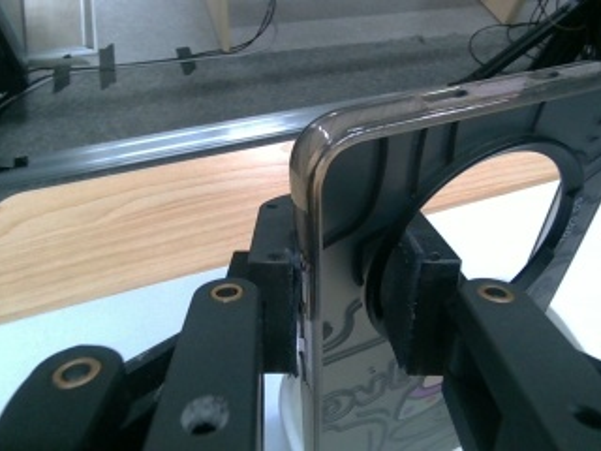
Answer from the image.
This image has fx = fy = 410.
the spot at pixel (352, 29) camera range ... 1.59 metres
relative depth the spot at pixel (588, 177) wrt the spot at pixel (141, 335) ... -0.13 metres
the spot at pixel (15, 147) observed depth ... 1.13 metres
